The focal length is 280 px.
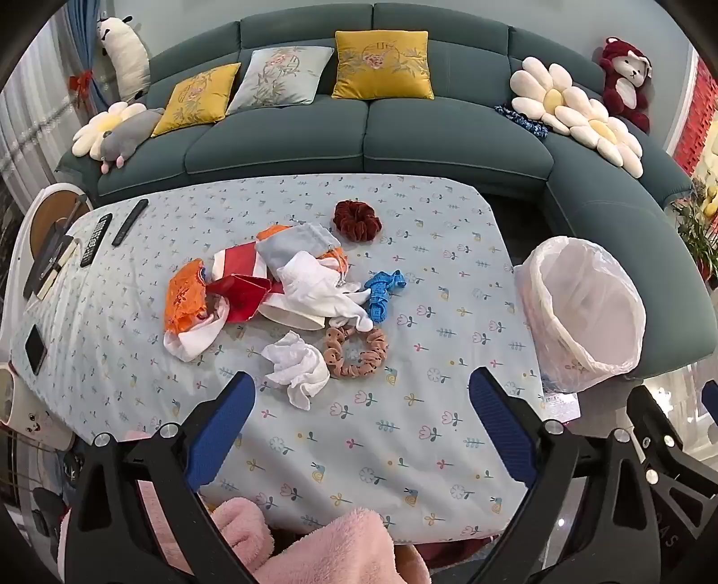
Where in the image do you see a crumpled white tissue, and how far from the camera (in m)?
(299,369), 0.271 m

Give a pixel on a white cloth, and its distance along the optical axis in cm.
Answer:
[314,288], 29.1 cm

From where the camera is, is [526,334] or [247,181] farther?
[247,181]

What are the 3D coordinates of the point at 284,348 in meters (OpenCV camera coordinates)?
(-0.081, 0.060, 0.287)

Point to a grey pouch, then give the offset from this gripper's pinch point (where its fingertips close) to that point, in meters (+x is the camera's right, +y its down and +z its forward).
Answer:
(294,245), offset (-0.084, -0.095, 0.219)

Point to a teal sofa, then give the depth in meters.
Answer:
(359,144), 0.812 meters

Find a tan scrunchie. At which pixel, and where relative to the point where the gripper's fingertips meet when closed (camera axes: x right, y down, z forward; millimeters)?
(359,353), offset (0, 35, 184)

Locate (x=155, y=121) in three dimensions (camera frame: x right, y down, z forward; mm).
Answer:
(-1047, -876, 913)

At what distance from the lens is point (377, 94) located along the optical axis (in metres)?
0.947

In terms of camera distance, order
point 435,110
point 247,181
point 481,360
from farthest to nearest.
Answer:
point 435,110 → point 247,181 → point 481,360

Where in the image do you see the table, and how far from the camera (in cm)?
(404, 449), 25.0 cm

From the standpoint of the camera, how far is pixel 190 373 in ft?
0.967

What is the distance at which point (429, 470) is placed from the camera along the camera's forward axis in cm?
23.5

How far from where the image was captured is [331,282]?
32.6 centimetres

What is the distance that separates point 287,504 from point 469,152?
982 mm

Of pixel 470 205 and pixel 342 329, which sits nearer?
pixel 342 329

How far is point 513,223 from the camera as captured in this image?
1.084m

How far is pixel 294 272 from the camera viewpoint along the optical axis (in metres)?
0.306

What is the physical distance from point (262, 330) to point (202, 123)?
3.914ft

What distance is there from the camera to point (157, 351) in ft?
1.017

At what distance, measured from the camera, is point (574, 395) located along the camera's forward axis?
471 mm

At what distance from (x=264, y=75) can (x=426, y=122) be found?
744 mm

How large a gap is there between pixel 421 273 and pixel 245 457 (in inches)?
12.68
